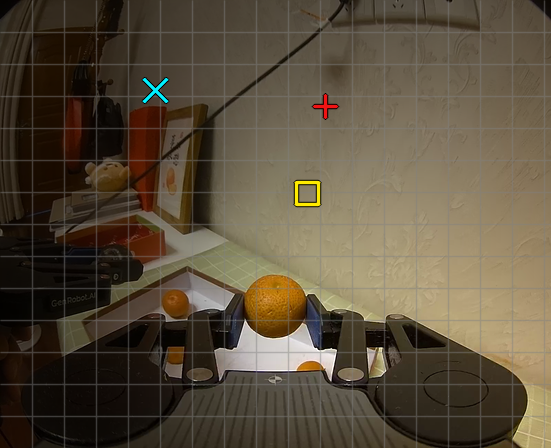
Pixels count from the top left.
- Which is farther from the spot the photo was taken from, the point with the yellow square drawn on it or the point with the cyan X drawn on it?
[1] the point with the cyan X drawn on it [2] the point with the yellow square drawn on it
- 1
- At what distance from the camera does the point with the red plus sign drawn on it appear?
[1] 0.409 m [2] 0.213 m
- 1
